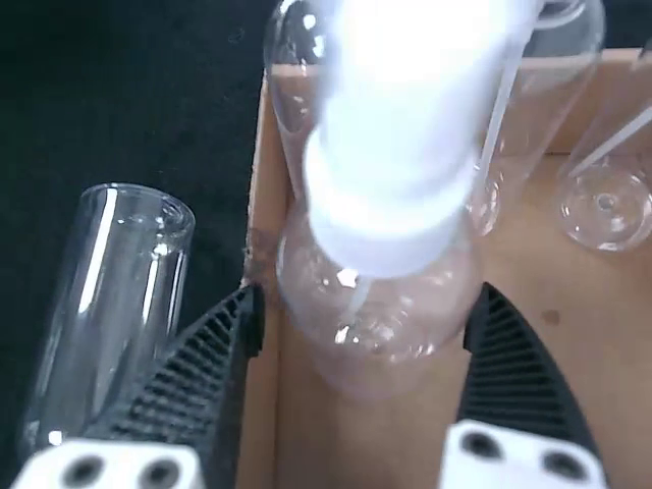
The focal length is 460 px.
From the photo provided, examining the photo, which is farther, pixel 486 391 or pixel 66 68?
pixel 66 68

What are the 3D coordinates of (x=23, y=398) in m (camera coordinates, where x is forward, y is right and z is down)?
(0.162, -0.104, 0.056)

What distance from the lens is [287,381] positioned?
0.168m

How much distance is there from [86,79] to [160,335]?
0.129m

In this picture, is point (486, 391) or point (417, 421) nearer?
point (486, 391)

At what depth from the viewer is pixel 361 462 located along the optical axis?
0.155 m

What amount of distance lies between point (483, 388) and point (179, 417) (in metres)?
0.059

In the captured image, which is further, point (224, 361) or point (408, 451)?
point (408, 451)

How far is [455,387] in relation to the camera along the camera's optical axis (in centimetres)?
16.1

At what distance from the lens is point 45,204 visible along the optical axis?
0.627ft

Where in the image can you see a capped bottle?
(377, 307)

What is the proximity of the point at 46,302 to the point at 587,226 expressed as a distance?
8.15 inches

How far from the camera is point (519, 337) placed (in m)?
0.104

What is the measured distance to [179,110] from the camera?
20.1cm

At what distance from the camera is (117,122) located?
0.203 meters

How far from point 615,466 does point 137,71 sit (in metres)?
0.241

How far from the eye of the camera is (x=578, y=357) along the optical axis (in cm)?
16.1

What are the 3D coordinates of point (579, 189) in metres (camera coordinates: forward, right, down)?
(0.183, 0.102, -0.019)
